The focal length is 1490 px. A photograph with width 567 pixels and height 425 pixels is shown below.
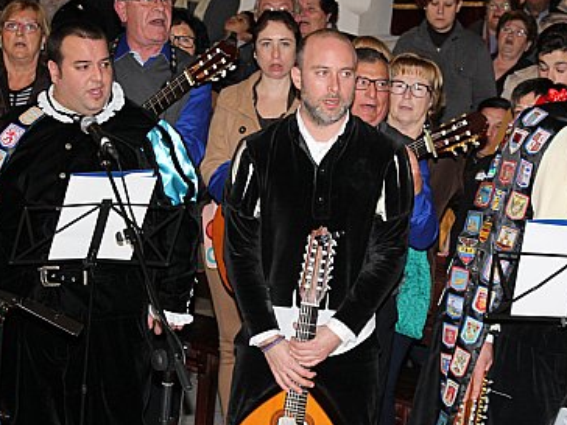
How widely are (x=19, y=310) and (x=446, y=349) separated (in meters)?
1.57

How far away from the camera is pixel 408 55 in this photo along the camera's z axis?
668 centimetres

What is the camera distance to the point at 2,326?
18.5 ft

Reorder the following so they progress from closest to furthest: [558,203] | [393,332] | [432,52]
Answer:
[558,203], [393,332], [432,52]

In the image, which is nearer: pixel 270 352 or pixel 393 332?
pixel 270 352

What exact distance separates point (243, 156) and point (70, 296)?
2.75 feet

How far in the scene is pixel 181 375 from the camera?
4.54 meters

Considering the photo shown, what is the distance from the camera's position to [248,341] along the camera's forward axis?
531 cm

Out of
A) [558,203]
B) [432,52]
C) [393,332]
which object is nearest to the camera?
[558,203]

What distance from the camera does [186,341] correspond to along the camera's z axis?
747 cm

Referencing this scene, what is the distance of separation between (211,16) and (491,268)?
20.2ft

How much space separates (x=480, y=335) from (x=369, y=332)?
40cm

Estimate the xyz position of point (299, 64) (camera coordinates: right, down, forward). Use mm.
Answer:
(58, -528, 5330)

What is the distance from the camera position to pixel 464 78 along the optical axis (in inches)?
367

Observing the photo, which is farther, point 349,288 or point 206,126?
point 206,126

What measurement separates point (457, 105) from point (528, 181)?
4082mm

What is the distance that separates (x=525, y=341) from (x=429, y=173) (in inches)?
63.8

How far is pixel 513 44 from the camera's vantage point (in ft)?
31.5

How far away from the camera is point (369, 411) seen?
17.6 feet

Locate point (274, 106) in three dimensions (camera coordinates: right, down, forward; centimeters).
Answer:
(-4, -47, 666)

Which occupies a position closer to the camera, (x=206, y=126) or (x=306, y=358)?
(x=306, y=358)

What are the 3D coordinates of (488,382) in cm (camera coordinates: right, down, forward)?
(72, 60, 523)

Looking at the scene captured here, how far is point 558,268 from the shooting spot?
4.73 m
